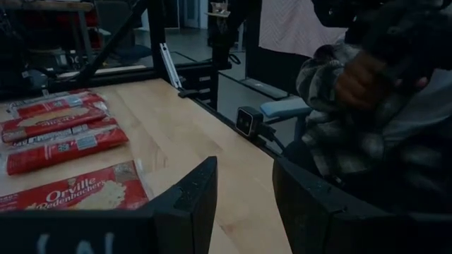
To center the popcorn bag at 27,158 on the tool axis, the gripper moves 30.8 cm left and 9.9 cm down.
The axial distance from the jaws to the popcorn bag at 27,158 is 20.3 cm.
